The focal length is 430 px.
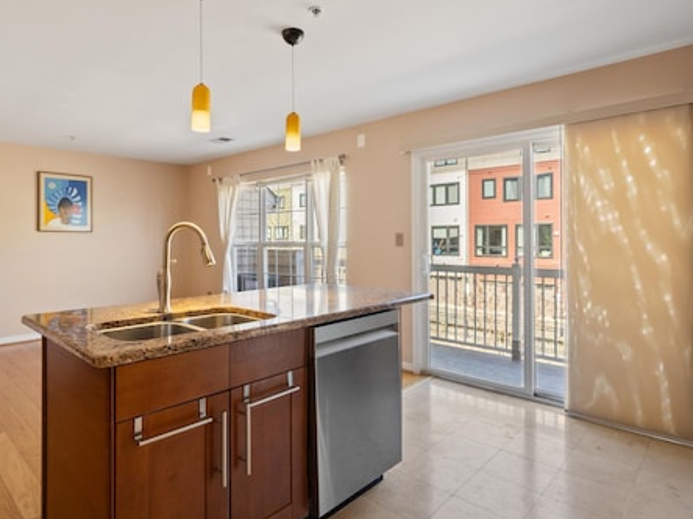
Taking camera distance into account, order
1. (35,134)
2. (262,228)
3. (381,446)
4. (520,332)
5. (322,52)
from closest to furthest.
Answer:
(381,446), (322,52), (520,332), (35,134), (262,228)

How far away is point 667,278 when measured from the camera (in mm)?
2811

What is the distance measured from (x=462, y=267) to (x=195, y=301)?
2.37 m

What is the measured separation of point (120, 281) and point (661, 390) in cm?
570

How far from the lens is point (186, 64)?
8.70 feet

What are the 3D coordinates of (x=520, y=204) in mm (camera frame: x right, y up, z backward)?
(1316, 433, -3437)

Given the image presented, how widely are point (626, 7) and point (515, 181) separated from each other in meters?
1.40

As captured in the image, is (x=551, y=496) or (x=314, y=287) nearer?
(x=551, y=496)

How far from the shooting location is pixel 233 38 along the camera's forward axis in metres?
2.32

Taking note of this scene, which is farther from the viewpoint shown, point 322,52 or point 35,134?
point 35,134

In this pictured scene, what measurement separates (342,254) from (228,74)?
2197 millimetres

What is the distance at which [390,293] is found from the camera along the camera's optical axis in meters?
2.49

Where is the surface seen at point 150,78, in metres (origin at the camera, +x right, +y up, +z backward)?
(-1.40, 1.29, -2.85)

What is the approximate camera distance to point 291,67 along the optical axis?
2.78 meters

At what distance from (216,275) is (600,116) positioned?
15.4 ft

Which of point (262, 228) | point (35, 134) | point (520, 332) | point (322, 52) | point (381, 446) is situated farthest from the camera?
point (262, 228)

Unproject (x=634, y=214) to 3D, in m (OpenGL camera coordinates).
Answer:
(1.78, 0.30, -2.88)

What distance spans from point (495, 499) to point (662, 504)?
2.43 ft

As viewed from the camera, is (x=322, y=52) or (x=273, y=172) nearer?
(x=322, y=52)

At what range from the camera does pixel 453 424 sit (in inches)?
117

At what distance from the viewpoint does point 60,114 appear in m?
3.57

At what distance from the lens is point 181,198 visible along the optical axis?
20.5 feet

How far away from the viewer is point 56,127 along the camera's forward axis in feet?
13.0
